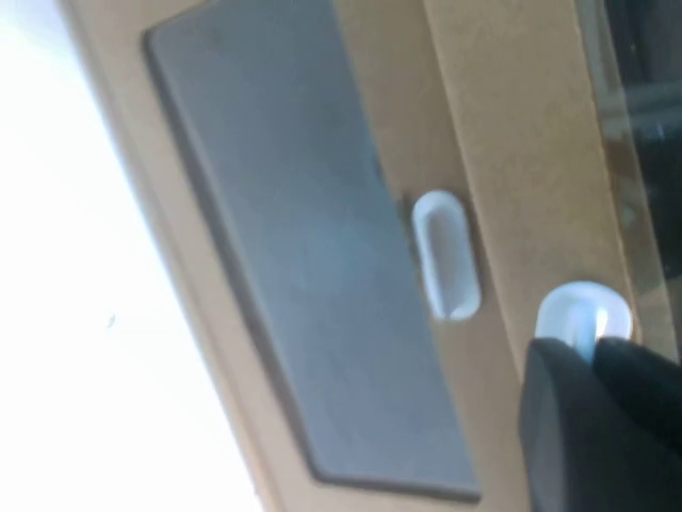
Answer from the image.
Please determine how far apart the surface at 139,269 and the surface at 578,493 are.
Going straight from the surface at 139,269 to the surface at 578,493 covers 21.9 cm.
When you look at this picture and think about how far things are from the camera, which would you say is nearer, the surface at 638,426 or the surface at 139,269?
Of the surface at 638,426 and the surface at 139,269, the camera is closer to the surface at 638,426.
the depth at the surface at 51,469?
The depth of the surface at 51,469 is 22.0 cm.
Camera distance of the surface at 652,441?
The distance between the camera and the surface at 652,441 comes out to 7.5 cm.
